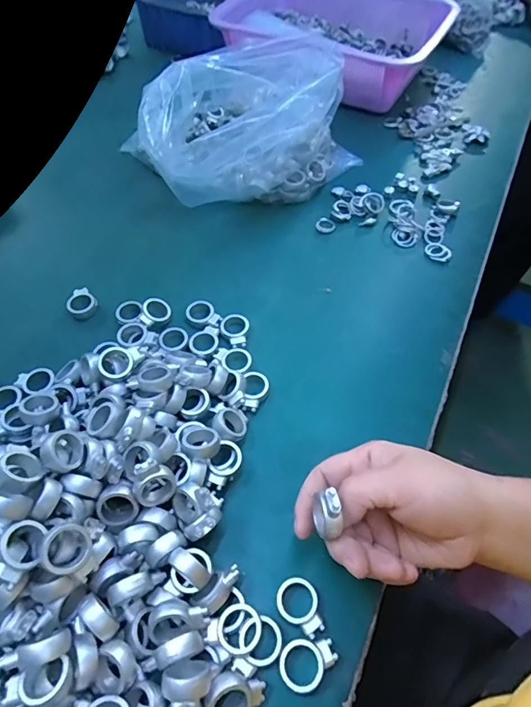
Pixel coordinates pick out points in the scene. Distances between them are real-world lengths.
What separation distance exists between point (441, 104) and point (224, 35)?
1.058ft

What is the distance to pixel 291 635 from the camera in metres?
0.274

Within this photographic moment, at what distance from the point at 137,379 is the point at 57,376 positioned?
8.4cm

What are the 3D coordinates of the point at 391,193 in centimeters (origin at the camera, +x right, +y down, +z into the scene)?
(14.6, -18.6, 51.8)

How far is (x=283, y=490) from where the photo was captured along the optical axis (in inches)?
13.01

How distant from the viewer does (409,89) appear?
2.160ft

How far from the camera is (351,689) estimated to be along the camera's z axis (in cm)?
26.2

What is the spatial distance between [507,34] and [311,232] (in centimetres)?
59.4

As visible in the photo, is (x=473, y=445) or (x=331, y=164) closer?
(x=331, y=164)

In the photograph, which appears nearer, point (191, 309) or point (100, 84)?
point (191, 309)

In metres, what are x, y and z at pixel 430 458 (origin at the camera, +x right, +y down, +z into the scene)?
(0.101, 0.064, 0.272)

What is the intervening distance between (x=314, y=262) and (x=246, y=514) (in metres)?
0.260

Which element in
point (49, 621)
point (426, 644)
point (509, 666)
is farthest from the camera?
point (426, 644)

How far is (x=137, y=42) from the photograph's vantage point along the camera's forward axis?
0.731m

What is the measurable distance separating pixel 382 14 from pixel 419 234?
46.9 cm

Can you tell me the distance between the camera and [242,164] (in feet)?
1.588

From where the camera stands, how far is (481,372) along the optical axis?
3.927 feet

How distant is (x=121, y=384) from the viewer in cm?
34.1

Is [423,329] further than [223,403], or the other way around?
[423,329]

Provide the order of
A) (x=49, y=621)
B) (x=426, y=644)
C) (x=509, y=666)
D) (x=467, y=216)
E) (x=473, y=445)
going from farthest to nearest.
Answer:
(x=473, y=445) → (x=467, y=216) → (x=426, y=644) → (x=509, y=666) → (x=49, y=621)

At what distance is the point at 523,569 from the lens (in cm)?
26.9

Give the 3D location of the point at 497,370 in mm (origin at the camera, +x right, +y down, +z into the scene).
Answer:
(624, 45, 1199)

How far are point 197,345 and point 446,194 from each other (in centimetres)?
34.0
